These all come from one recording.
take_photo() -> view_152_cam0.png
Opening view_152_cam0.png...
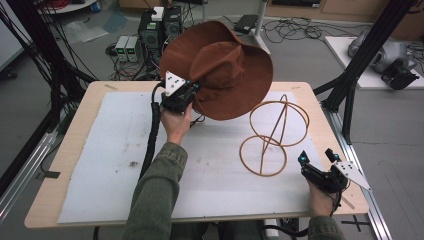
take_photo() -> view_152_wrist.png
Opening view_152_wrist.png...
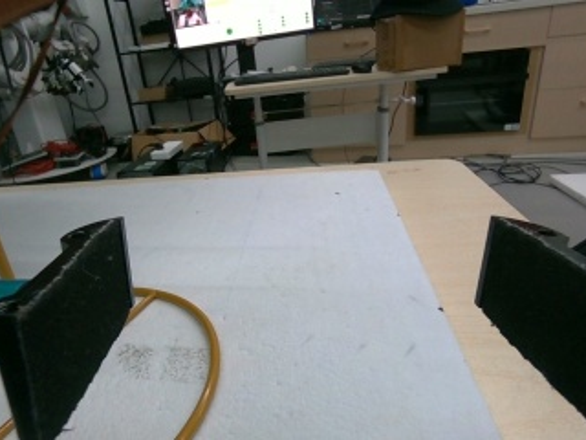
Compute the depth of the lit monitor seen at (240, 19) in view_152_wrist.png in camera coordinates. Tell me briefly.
1667 millimetres, roughly.
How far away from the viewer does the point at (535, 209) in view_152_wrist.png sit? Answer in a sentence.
The point at (535, 209) in view_152_wrist.png sits about 1905 millimetres away.
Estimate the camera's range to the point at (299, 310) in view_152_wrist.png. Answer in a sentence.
It's about 242 millimetres away.
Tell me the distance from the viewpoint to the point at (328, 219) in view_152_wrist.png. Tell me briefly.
Roughly 361 millimetres from the viewpoint.
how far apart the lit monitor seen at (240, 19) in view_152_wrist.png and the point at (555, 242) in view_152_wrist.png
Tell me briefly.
Around 1819 millimetres, point to point.
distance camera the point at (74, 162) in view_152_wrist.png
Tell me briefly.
About 2755 millimetres.
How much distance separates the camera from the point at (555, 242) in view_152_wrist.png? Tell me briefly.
Around 84 millimetres.
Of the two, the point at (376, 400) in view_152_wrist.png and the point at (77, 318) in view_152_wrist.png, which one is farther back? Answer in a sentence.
The point at (376, 400) in view_152_wrist.png is the farther one.
